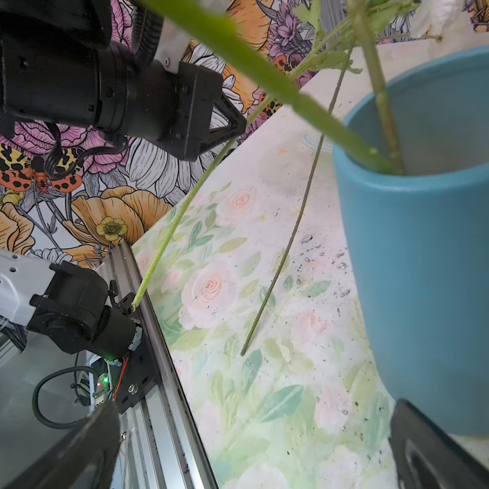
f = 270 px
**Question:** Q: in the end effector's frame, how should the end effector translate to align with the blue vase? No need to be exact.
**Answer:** Right 6 cm / up 6 cm

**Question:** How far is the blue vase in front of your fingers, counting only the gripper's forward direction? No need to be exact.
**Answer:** ~1 cm

